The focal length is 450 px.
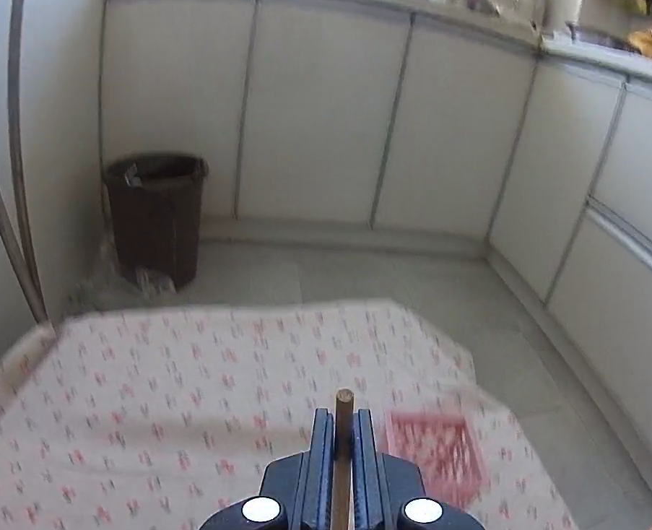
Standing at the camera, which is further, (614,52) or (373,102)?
(373,102)

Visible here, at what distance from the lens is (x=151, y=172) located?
1.065 meters

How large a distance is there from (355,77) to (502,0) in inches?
29.95

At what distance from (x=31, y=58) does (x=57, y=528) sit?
0.756 m

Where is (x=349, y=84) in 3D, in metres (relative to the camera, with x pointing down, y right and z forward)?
(-0.477, 0.058, 1.103)

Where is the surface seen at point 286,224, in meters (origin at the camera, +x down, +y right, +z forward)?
(-0.118, -0.116, 1.297)

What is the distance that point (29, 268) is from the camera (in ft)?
1.969

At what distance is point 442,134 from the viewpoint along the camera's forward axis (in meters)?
1.205

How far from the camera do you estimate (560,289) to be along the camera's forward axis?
1.021m

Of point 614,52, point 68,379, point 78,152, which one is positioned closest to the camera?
point 68,379

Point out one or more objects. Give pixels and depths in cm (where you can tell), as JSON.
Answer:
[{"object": "thin wooden chopstick", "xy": [341, 493]}, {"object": "pink perforated basket", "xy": [436, 453], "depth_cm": 33.8}, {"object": "dark waste bin", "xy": [158, 219], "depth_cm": 92.6}, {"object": "cherry-print table", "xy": [172, 422], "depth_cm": 40.8}]

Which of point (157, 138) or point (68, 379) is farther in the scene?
point (157, 138)

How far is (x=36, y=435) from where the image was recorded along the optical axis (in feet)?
1.184

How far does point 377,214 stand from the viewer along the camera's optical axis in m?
1.319

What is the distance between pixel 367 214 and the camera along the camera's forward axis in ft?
4.301

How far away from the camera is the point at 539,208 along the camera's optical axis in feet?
3.702

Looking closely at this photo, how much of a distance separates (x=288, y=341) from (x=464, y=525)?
486mm

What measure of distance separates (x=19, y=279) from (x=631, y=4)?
1.894 m
